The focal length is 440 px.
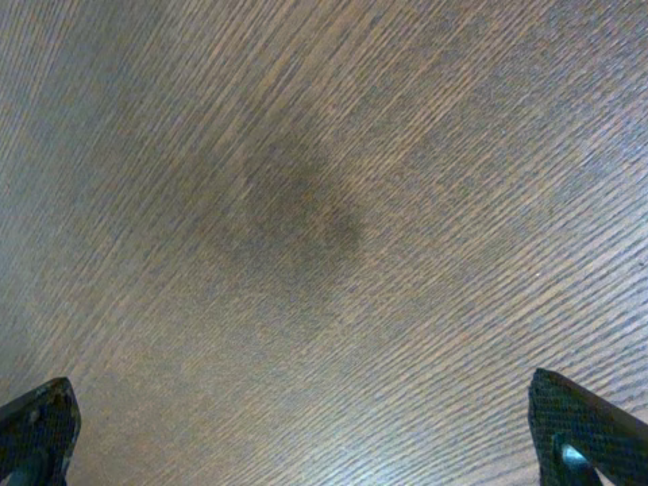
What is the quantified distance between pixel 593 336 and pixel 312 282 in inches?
3.96

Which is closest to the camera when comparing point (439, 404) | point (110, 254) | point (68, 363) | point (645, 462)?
point (645, 462)

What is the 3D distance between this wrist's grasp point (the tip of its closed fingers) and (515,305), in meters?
0.102

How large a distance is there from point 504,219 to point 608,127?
0.040 m

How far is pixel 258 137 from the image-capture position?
0.559ft

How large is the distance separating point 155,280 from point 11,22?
137 mm

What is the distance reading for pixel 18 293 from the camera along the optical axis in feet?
0.758

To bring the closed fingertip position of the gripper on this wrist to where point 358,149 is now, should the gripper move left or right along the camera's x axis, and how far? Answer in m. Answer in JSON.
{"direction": "right", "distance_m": 0.021}

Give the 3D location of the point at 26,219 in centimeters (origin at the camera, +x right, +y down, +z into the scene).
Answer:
(-15.6, -1.2, 21.5)

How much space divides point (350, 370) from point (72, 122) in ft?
0.552

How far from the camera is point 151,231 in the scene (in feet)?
0.640

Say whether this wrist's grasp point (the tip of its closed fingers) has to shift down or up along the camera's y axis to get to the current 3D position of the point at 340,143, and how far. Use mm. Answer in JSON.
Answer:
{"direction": "up", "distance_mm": 71}

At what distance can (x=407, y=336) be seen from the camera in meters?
0.175

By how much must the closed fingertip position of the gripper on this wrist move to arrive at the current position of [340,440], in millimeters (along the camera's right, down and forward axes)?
(16, 53, 101)

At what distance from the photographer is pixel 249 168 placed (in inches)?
6.87

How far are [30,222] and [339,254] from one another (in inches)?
6.50

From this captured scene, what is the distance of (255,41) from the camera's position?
6.34 inches

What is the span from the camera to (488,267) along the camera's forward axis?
0.160 metres

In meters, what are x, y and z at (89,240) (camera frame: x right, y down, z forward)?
(-0.116, -0.001, 0.207)

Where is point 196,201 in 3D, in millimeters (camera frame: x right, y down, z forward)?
(-55, -18, 185)

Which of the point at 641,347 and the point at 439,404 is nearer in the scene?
the point at 641,347

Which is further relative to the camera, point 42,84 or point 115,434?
point 115,434

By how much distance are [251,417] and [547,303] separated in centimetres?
13.7

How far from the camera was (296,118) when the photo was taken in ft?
0.540

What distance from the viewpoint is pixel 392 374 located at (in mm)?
181

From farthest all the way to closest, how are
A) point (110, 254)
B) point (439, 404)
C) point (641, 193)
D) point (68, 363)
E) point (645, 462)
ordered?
1. point (68, 363)
2. point (110, 254)
3. point (439, 404)
4. point (641, 193)
5. point (645, 462)

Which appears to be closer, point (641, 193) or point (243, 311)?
point (641, 193)
